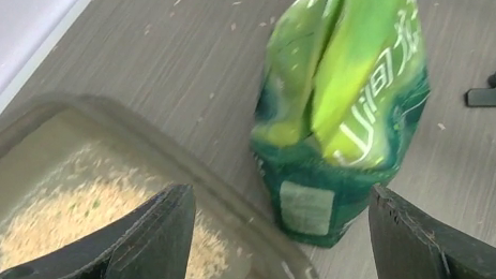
(1) Getting the smoky litter box near (x=49, y=177) to the green bag near (x=345, y=91) means moving it which way on screen, right or left?
Solution: Right
(2) Relative to where the green bag near (x=345, y=91) is, is the smoky litter box near (x=49, y=177) farther from the lens or closer to it?
Solution: Farther
(3) Considering only the image's vertical axis, to reach the green bag near (x=345, y=91), which way does the smoky litter box near (x=49, y=177) need to move?
Solution: Up
